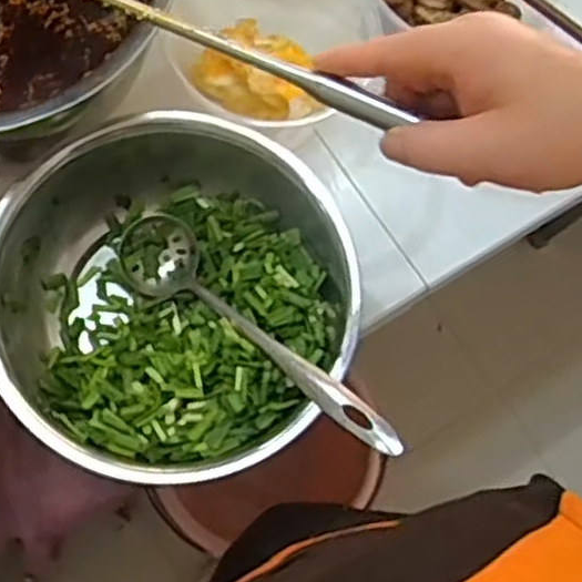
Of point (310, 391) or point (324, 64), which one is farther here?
point (310, 391)

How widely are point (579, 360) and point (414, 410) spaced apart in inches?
11.93

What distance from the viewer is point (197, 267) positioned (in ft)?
2.108

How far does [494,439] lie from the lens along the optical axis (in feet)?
5.432

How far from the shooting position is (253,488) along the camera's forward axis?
3.642ft

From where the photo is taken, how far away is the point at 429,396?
1.601 metres

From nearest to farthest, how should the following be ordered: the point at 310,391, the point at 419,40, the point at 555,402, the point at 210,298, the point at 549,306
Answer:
the point at 419,40, the point at 310,391, the point at 210,298, the point at 549,306, the point at 555,402

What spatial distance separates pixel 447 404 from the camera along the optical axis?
1614mm

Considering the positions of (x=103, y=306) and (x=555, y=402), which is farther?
(x=555, y=402)

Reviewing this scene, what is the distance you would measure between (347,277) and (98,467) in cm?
21.4

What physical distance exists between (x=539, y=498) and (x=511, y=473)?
139.6 cm

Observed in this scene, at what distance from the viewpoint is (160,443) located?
568mm

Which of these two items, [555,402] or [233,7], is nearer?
[233,7]

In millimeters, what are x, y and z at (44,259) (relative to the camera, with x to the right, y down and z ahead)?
(-187, -24, 622)

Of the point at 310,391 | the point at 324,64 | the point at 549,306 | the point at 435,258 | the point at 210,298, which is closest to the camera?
the point at 324,64

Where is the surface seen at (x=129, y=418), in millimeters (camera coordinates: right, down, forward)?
(-110, 85, 567)

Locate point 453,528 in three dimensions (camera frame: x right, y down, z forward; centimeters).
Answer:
(6.4, 9.4, 35.5)

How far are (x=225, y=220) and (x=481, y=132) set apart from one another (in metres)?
0.314

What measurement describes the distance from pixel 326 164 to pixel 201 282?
0.153 meters

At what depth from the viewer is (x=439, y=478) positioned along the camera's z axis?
1672 mm

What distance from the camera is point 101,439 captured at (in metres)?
0.559

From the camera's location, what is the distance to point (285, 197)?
65.7cm

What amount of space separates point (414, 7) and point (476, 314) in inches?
33.84
